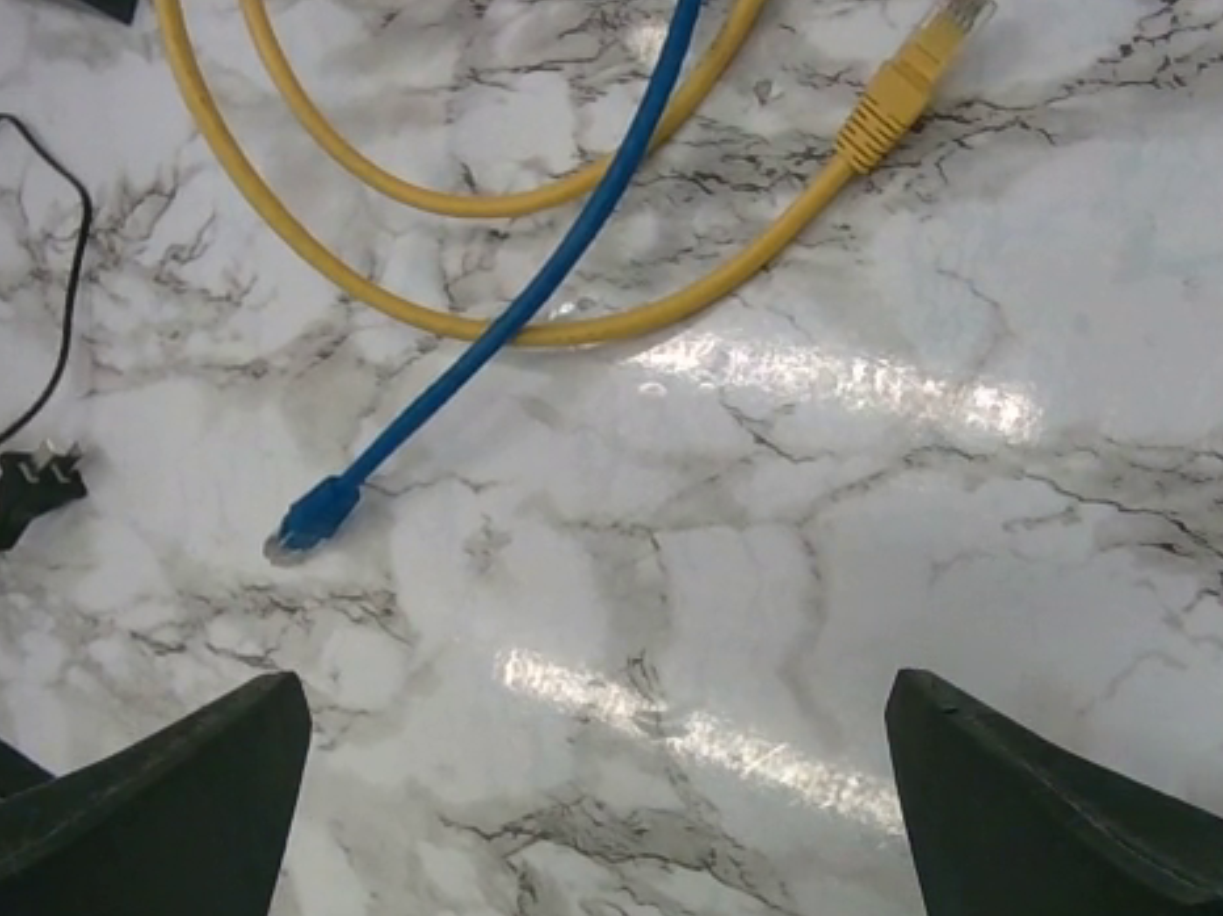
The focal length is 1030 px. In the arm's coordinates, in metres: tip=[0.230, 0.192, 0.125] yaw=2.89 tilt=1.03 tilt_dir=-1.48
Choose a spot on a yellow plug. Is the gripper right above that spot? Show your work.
Yellow plug: at (898, 93)
Spot straight below the gripper: (836, 667)
Error right in the picture ≈ 0.024 m
Error up in the picture ≈ 0.127 m
Picture right, in the arm's axes = (cos(yaw), sin(yaw)) = (cos(2.89), sin(2.89)) = (-0.969, 0.249)
Picture up, in the arm's axes = (-sin(yaw), cos(yaw)) = (-0.249, -0.969)
Move = error right * picture right + error up * picture up = 0.024 * (-0.969, 0.249) + 0.127 * (-0.249, -0.969) = (-0.055, -0.117) m
Goal = tip + move = (0.230, 0.192) + (-0.055, -0.117) = (0.175, 0.075) m
Distance to move = sqrt((-0.055)^2 + (-0.117)^2) = 0.129 m
Lined up (within 0.02 m)? 0.129 >= 0.02, so no
